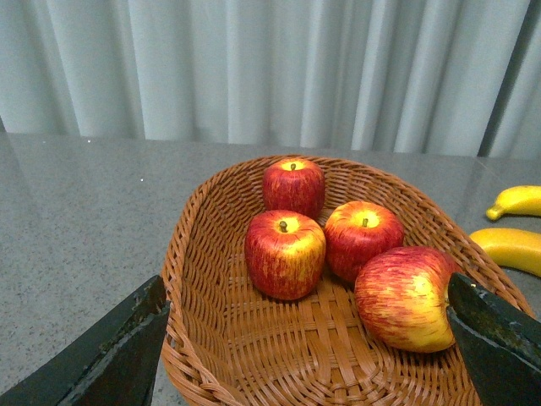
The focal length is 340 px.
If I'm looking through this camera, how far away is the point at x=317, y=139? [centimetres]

66.5 cm.

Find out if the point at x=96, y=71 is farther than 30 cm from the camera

Yes.

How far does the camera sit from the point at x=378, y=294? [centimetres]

22.4 cm.

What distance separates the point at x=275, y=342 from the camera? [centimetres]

25.0 cm.

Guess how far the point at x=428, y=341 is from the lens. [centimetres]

21.1 cm.

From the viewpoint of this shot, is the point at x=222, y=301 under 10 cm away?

No.

